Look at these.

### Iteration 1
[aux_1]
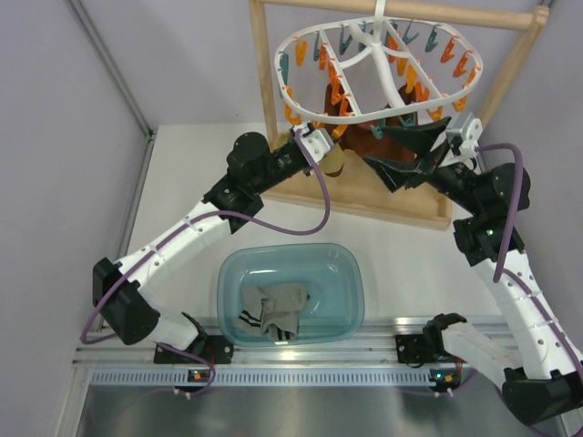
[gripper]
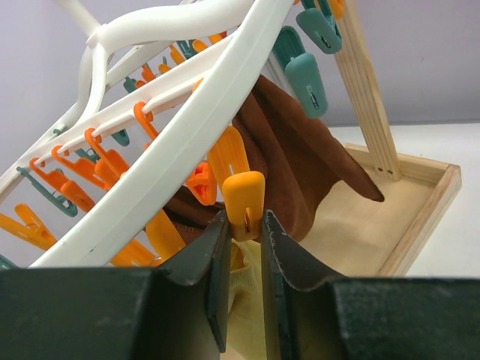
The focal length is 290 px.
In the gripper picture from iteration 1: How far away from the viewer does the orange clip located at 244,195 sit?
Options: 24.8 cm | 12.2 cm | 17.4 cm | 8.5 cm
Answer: 12.2 cm

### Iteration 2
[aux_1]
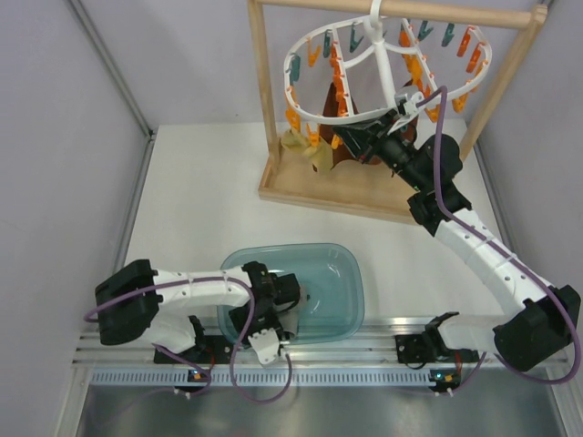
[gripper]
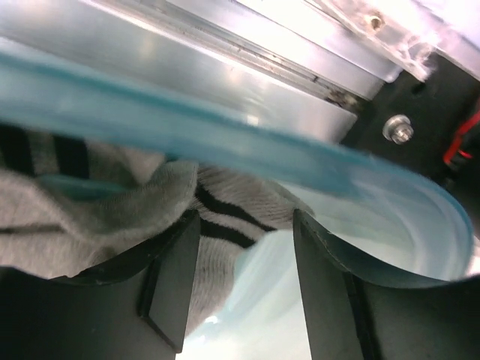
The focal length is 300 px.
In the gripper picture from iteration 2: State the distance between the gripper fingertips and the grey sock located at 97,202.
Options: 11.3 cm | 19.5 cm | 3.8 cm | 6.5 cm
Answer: 6.5 cm

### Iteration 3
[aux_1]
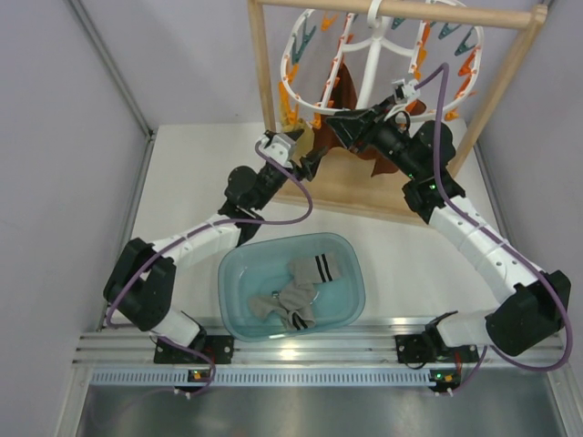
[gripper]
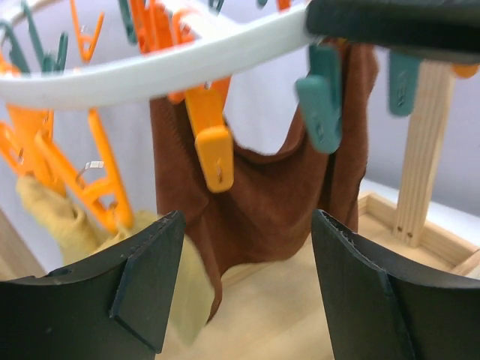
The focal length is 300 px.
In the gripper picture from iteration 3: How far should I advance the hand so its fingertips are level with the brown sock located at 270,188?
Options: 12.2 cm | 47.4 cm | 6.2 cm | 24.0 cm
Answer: 12.2 cm
